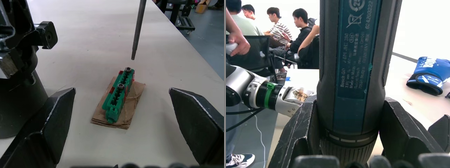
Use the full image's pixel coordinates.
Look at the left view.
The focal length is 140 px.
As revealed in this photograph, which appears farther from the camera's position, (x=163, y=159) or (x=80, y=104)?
(x=80, y=104)

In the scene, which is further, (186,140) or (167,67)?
(167,67)

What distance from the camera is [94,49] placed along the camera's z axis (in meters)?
0.173

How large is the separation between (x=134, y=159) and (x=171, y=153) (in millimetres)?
23

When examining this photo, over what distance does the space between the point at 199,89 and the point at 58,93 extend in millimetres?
115

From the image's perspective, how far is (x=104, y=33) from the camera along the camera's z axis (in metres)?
0.208

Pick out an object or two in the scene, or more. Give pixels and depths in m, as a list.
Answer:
- small green block (119, 94): 0.102 m

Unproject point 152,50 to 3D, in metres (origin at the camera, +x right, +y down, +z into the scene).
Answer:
(0.050, -0.040, 0.171)

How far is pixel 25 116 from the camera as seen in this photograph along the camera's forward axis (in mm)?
88

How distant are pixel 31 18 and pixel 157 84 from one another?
0.104 meters

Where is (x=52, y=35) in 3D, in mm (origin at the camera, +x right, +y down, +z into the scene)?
(-32, -26, 75)

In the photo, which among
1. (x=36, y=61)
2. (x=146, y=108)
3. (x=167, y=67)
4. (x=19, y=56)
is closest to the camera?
(x=19, y=56)

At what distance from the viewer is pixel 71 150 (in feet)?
0.270

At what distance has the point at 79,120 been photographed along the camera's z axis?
0.320ft

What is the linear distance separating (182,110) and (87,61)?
0.107 meters

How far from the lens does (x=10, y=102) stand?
7.4 cm

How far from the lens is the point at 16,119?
3.32 inches

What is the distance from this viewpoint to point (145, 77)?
0.434ft
